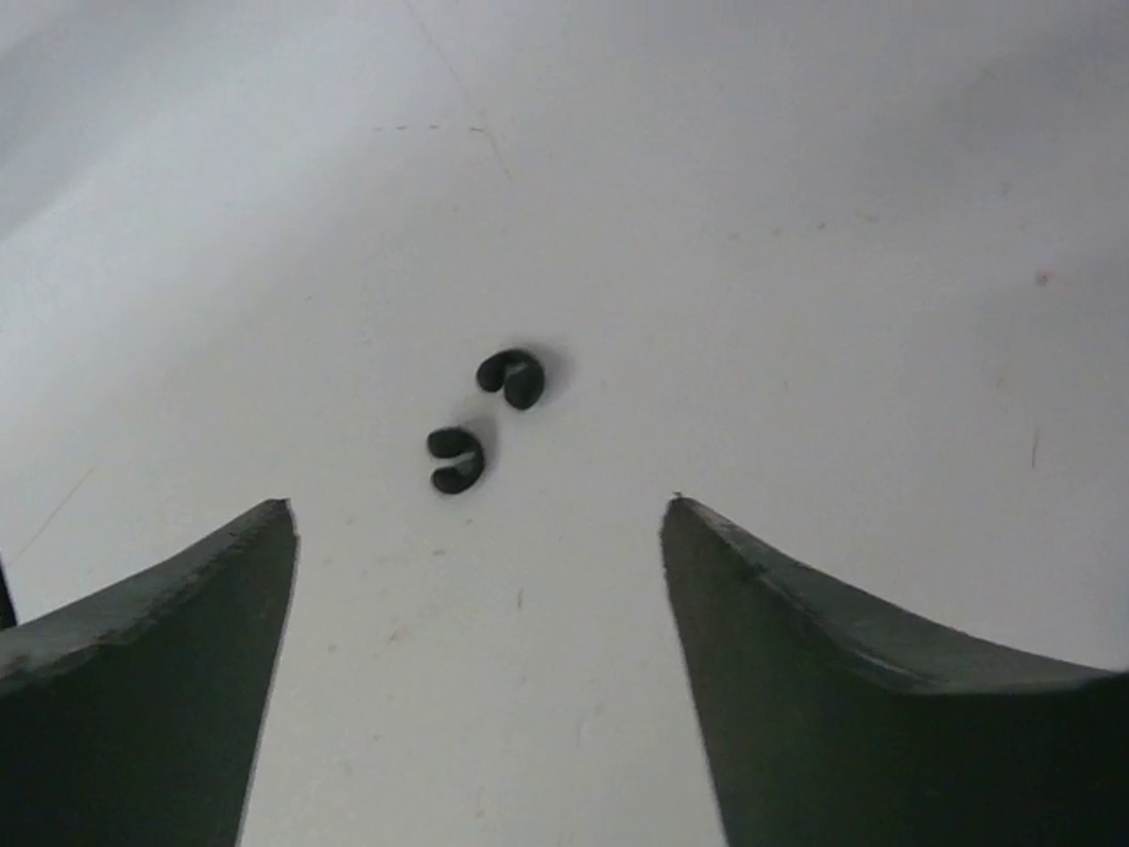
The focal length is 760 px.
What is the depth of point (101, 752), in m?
0.07
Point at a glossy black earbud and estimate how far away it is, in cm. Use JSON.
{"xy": [508, 371], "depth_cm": 29.8}
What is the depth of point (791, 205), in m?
0.28
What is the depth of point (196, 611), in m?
0.09
